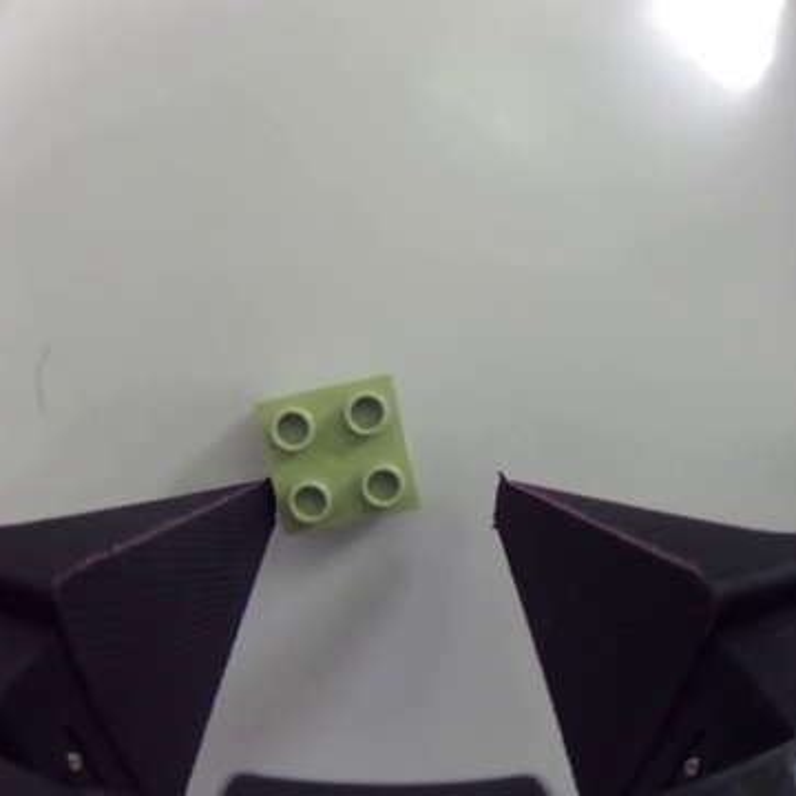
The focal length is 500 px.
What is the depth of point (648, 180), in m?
0.140
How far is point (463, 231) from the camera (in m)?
0.133
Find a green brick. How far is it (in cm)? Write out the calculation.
Location: (339, 452)
Opposite edges: (269, 468), (405, 439)
Span in pixels = √((405 - 269)² + (468 - 439)²) = 139 px
Physical span ≈ 3.2 cm
Distance from the camera = focal length × physical span / span in pixels = 500 × 3.2 / 139 = 11.5 cm
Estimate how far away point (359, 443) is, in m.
0.112
